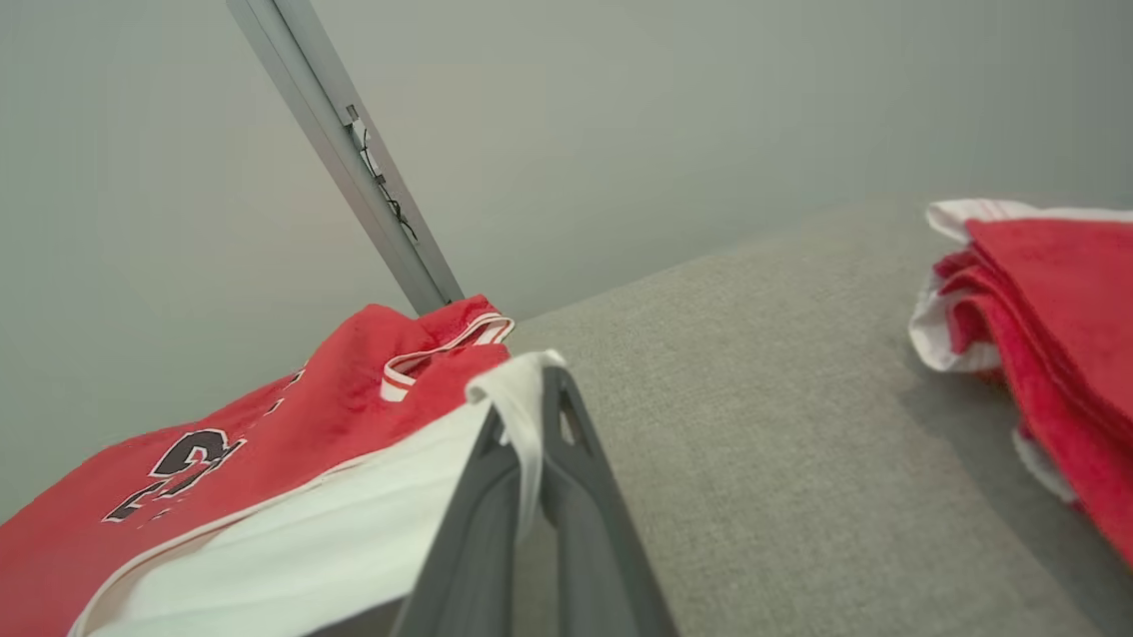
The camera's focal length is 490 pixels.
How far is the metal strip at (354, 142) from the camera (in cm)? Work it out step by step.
Real size ≈ 6.8 cm
Edges: (323, 162), (377, 129)
Size in pixels = √((377 − 323)² + (162 − 129)²) = 63 px
Depth = focal length × real size / size in pixels = 490 × 6.8 / 63 = 52.9 cm
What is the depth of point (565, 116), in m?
0.50
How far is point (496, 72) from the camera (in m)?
0.47
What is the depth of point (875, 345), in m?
0.19
